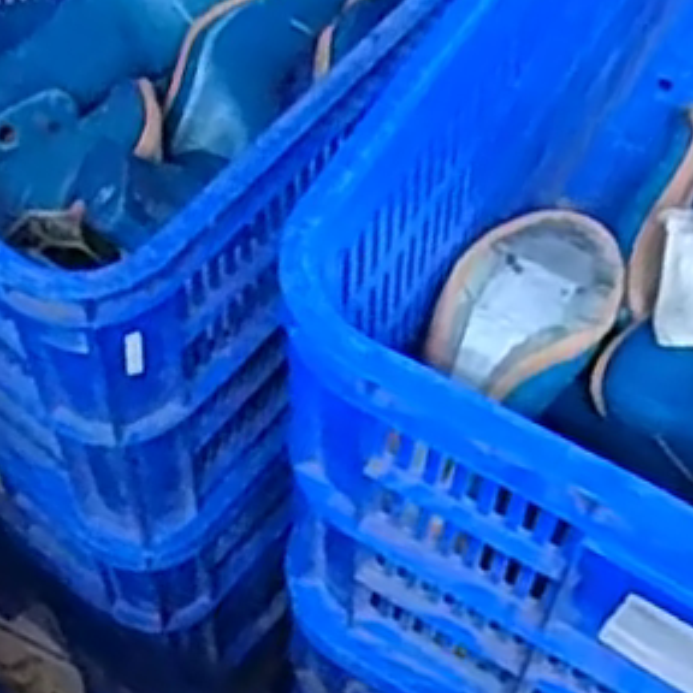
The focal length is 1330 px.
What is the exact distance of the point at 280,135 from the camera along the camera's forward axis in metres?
0.65

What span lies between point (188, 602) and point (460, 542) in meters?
0.42

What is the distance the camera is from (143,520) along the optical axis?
2.723 ft

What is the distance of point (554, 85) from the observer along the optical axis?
30.22 inches

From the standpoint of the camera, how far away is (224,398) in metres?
0.79

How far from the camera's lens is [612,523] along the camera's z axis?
50.1cm

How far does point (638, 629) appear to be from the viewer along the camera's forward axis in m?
0.58

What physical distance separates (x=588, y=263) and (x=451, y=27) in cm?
21.1

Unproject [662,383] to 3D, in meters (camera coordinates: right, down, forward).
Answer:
(0.164, 0.019, 0.731)

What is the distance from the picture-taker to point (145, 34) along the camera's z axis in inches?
39.07

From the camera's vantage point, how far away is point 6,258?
599mm

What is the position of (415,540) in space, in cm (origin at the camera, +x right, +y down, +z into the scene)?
(3.0, 8.7, 62.2)

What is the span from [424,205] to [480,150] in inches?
2.42

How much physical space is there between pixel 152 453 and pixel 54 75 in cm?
35.3

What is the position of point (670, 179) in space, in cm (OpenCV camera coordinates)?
(19.4, -10.2, 83.7)

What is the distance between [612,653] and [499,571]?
0.185ft

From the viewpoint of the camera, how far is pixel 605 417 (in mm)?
753

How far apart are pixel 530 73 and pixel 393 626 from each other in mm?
303

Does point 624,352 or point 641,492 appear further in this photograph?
point 624,352
